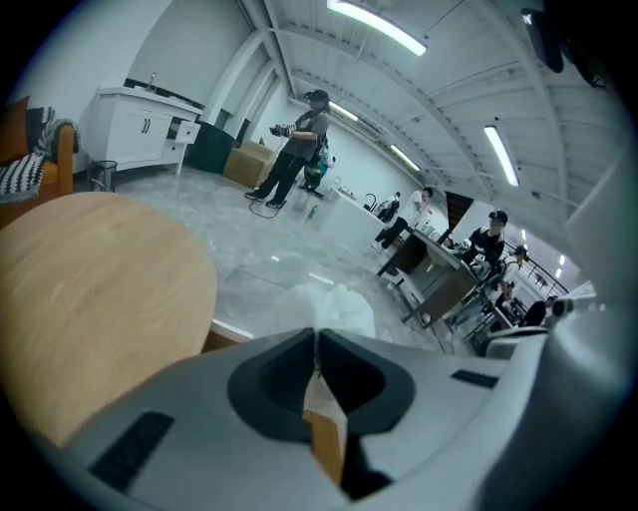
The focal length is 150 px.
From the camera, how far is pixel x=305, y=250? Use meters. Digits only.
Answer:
1.411
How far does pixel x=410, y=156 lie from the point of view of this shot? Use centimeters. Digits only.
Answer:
364.3
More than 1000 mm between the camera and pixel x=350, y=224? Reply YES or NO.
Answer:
YES
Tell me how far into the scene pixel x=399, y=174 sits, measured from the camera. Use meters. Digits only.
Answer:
4.375
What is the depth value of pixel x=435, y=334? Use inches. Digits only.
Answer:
52.7
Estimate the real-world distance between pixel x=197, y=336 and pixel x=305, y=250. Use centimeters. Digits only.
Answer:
129.3
